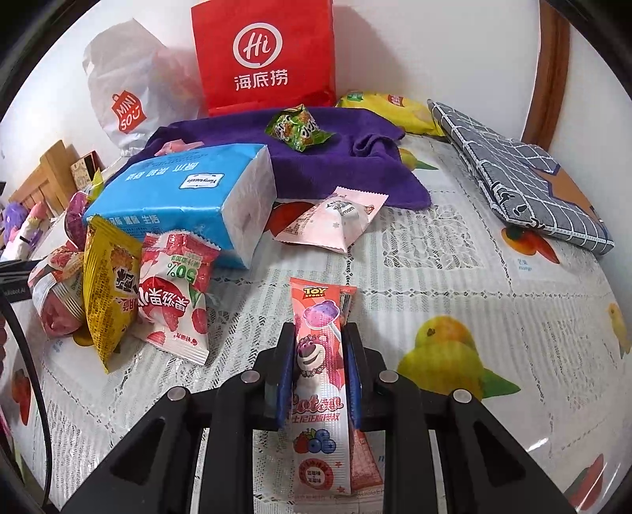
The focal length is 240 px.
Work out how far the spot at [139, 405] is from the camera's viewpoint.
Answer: 9.0cm
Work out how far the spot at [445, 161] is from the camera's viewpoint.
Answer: 26.8cm
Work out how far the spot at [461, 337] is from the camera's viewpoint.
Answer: 12.3cm
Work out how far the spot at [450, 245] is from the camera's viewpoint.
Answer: 16.9cm
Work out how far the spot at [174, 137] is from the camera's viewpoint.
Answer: 31.0cm
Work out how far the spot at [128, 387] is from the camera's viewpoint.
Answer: 9.7cm
